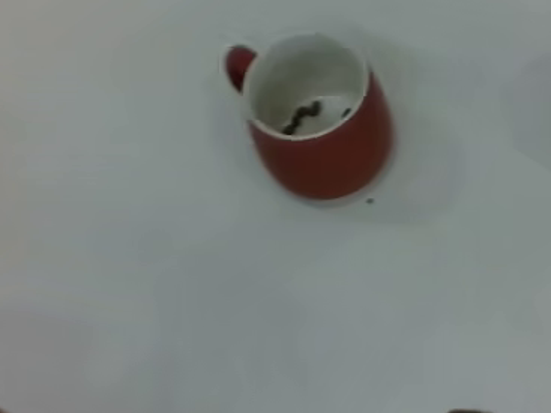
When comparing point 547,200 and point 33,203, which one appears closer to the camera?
point 547,200

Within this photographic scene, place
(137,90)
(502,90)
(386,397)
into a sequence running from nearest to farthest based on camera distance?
(386,397)
(502,90)
(137,90)

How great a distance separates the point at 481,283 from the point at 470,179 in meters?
0.072

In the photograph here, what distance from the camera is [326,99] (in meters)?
0.587

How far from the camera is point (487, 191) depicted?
1.956 ft

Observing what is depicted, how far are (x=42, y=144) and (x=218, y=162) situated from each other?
138 mm

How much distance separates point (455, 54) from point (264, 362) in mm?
252

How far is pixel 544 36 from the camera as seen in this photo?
2.066 ft

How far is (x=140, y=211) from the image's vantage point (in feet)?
2.123

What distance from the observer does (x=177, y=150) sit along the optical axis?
65.9 centimetres

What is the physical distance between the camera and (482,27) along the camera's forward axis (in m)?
0.643

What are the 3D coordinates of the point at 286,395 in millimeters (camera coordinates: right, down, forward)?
(7, 119, 574)

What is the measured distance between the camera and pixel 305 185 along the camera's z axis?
1.965 feet

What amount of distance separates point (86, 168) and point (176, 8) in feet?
0.473

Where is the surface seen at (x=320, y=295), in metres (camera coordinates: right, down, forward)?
(0.029, 0.058, 0.594)

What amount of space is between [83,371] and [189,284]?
0.296ft

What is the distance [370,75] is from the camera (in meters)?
0.548

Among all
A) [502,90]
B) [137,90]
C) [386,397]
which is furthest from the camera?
[137,90]

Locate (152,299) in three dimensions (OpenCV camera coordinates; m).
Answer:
(-0.083, 0.063, 0.619)

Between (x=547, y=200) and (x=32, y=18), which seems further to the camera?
(x=32, y=18)

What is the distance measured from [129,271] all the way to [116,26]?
0.202 m

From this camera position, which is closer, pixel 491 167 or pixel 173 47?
pixel 491 167

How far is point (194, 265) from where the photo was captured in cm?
62.2
